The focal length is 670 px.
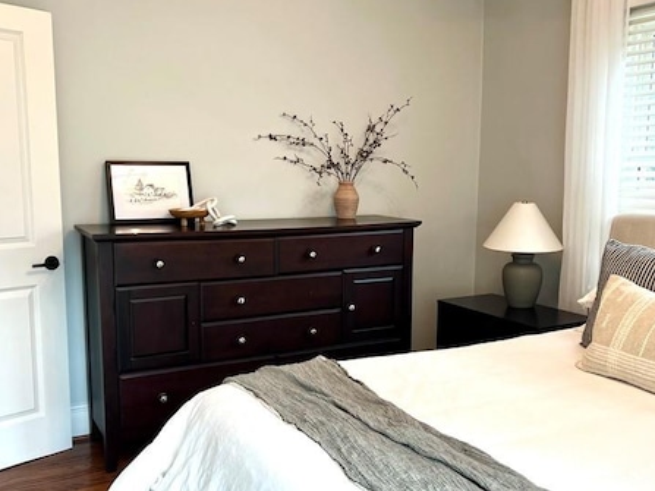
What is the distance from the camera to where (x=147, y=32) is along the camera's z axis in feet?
10.7

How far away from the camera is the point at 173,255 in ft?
9.46

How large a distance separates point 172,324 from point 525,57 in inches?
98.6

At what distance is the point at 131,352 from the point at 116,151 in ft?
3.33

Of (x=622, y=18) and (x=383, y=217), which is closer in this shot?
(x=622, y=18)

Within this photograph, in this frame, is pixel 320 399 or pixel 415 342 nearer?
pixel 320 399

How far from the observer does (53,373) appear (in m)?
3.05

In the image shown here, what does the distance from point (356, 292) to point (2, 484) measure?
180 centimetres

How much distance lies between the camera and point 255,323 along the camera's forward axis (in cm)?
312

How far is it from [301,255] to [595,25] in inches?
71.6

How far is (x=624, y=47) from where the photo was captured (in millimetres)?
3185

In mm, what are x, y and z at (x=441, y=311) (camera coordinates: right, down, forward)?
(632, 365, 3673)

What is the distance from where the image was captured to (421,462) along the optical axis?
1508 millimetres

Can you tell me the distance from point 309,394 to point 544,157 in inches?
95.6

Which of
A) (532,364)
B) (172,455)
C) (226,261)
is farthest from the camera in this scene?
(226,261)

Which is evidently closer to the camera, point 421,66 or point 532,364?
point 532,364

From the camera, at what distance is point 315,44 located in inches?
145

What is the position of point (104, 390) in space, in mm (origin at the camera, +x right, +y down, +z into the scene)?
(-951, 620, 2831)

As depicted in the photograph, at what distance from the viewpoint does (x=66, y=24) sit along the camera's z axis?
3.10m

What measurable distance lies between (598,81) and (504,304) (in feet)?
4.03

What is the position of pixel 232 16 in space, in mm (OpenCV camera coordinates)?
(-491, -1179, 3454)

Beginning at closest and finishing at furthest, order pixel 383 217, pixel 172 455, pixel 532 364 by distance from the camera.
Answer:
pixel 172 455, pixel 532 364, pixel 383 217

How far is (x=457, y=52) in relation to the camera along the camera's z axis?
412cm
